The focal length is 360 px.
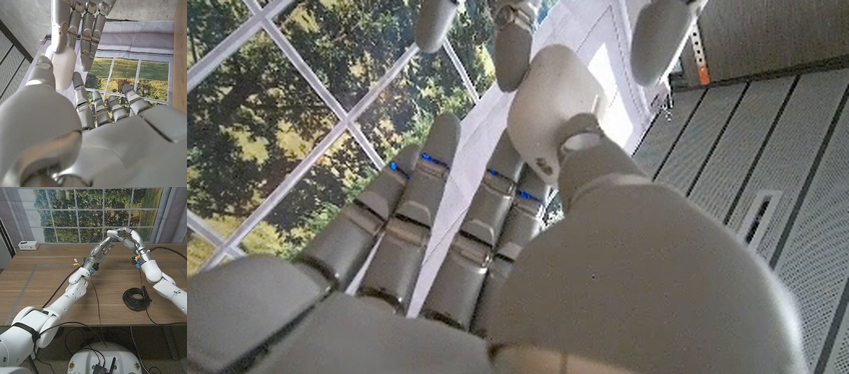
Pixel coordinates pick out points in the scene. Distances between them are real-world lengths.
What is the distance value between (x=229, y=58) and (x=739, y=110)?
2.189m

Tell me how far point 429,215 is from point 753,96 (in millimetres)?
2286

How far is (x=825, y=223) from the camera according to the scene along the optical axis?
147.6 centimetres

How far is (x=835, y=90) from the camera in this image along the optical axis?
1.857 m

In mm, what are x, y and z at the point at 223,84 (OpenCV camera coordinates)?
(-311, -100, 354)

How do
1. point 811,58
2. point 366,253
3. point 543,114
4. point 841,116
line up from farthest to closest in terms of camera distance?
point 811,58
point 841,116
point 543,114
point 366,253

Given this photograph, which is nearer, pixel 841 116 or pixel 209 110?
pixel 209 110

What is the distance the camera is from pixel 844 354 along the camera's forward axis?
3.900 ft

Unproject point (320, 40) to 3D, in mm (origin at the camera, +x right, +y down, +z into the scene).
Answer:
(-237, -161, 425)

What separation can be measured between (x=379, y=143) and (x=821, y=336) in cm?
145.0

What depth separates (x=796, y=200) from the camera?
5.198ft

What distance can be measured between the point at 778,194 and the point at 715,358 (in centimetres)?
187.5

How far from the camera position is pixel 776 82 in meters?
2.049

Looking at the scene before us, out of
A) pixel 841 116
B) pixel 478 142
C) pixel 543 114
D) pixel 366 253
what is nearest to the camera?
pixel 366 253

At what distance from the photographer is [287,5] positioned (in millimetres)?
395

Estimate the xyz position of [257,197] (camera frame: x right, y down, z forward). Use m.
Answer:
(-0.301, 0.010, 0.377)

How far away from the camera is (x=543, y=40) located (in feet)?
2.387

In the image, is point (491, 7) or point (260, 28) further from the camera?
point (491, 7)

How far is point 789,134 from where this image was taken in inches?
71.22

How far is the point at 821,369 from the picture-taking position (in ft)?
3.891

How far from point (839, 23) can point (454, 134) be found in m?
2.245

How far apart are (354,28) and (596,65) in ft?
1.839
